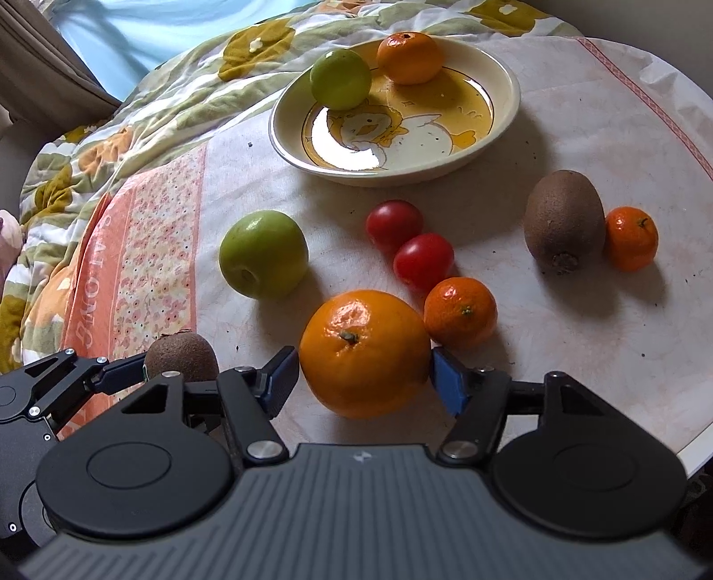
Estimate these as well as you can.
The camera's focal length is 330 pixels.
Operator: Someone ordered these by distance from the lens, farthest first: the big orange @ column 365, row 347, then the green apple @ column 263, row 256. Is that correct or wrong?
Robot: Wrong.
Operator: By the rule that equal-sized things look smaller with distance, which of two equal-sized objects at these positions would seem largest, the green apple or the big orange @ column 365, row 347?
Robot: The big orange.
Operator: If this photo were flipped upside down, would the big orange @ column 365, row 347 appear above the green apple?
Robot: Yes.
